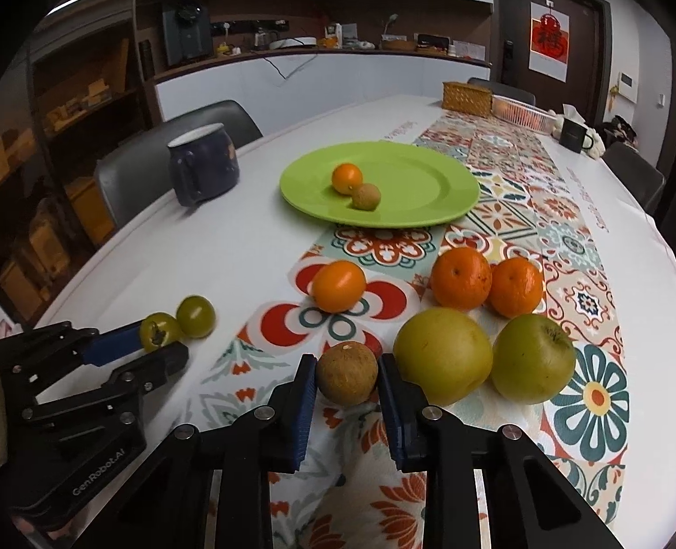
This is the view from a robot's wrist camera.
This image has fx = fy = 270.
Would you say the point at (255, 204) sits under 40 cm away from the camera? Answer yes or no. Yes.
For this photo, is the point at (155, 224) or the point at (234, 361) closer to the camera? The point at (234, 361).
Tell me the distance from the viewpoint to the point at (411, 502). About 9.1 cm.
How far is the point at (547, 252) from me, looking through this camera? About 20.8 cm.
